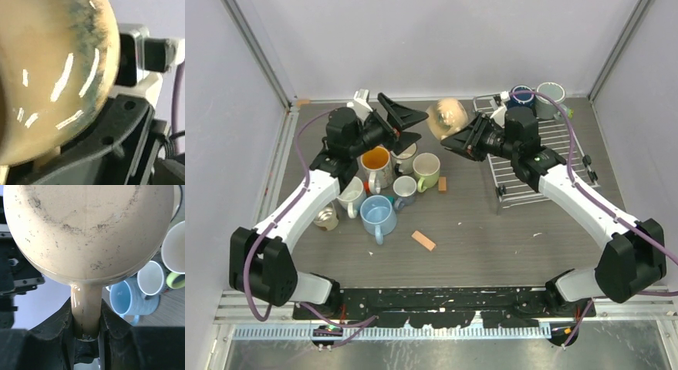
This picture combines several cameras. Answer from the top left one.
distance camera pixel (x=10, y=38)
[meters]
0.145m, roughly.
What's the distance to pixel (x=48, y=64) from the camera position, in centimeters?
Estimated at 15.4cm.
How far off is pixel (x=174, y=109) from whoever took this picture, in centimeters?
Maybe 76.4cm.
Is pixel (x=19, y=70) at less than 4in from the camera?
no
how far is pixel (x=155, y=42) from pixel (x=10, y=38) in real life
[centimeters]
The distance is about 17.2cm.
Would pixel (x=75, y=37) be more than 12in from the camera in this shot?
no
